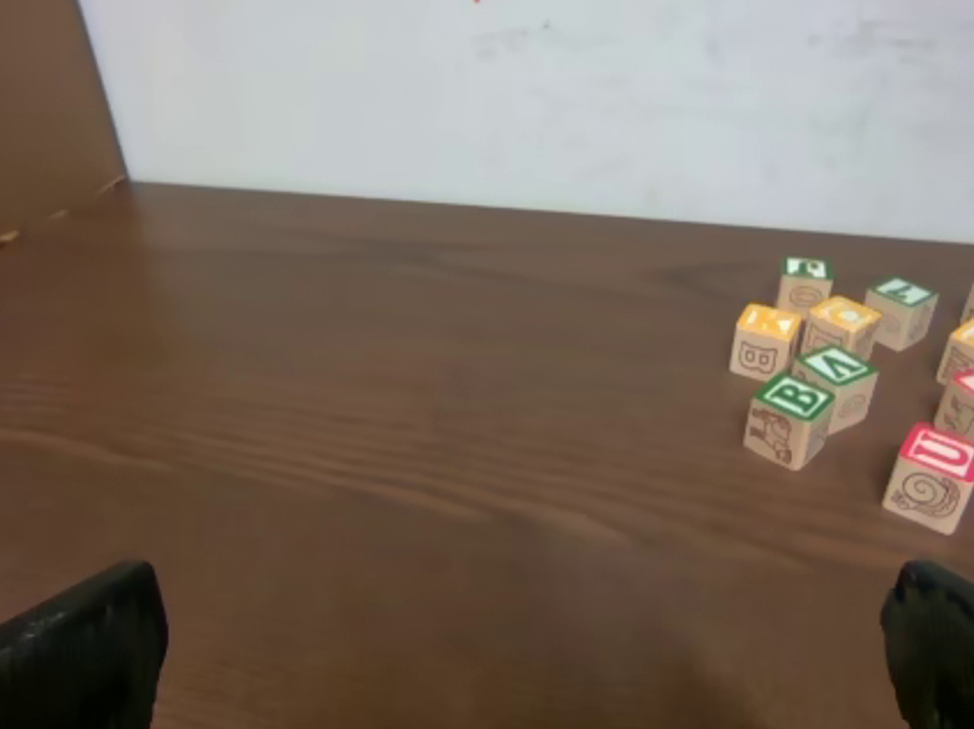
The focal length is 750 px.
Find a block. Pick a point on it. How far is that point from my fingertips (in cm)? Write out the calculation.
Where the fingertips would meet: pixel (510, 605), depth ≈ 9.5 cm
Block: pixel (940, 462), depth ≈ 31.3 cm
Ahead = object depth − fingertip depth = 31.3 − 9.5 = 21.8 cm
Right of the fingertips ≈ 17.8 cm
Down from the fingertips ≈ 1.8 cm
Straight-line distance = √(ahead² + right² + down²) = √(21.8² + 17.8² + 1.8²) = 28.2 cm
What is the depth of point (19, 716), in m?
0.070
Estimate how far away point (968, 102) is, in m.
0.522
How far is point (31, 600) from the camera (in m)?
0.297
